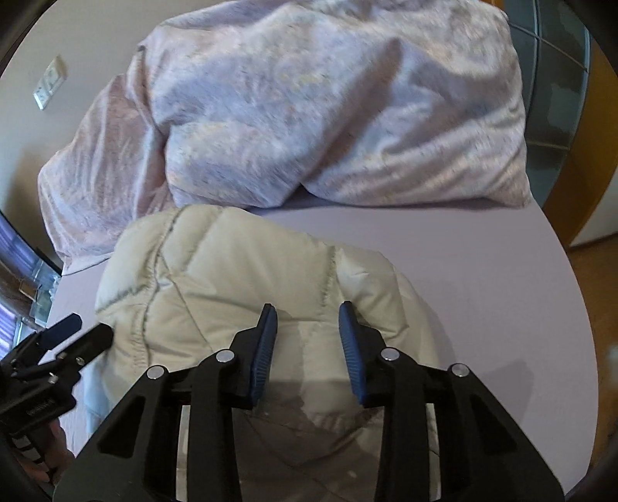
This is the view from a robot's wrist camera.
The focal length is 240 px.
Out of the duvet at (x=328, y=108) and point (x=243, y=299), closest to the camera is point (x=243, y=299).
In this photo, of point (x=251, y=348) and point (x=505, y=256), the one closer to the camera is point (x=251, y=348).
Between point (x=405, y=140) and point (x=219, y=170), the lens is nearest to point (x=405, y=140).
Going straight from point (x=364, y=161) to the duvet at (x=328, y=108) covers 0.082 m.
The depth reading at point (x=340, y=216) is 0.324 m.
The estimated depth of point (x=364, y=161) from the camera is 0.275 m.
